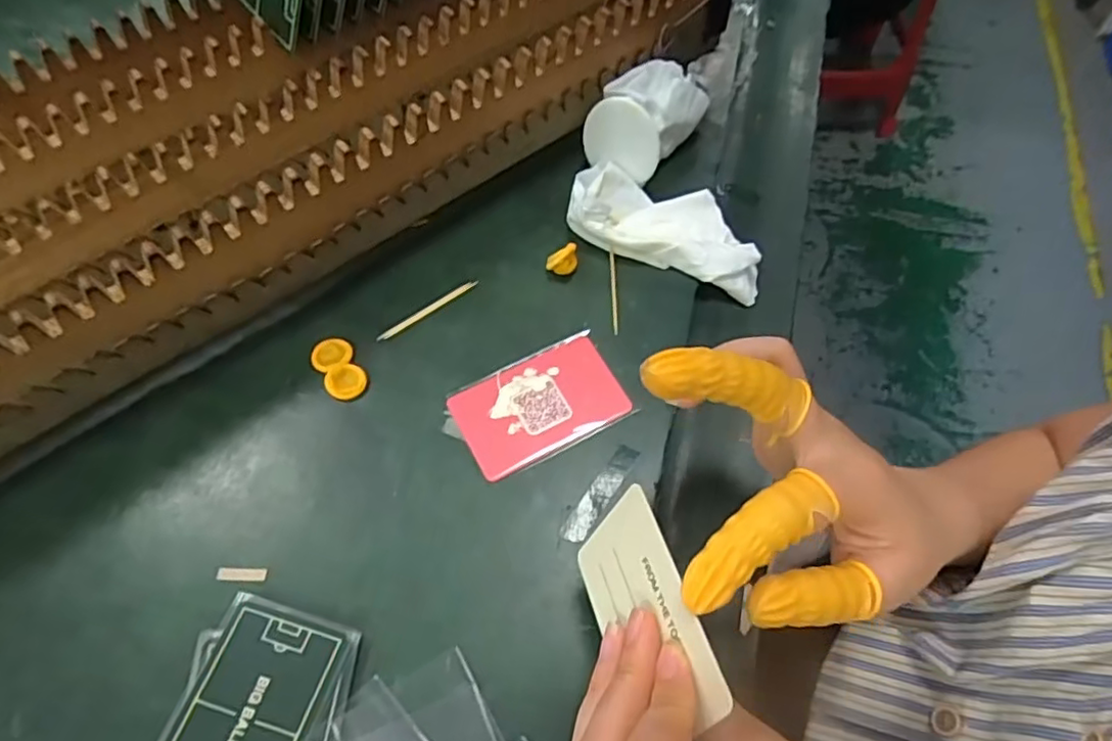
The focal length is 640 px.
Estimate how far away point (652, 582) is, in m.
0.231
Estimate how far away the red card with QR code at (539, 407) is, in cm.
34.2
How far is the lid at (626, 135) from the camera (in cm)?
39.0
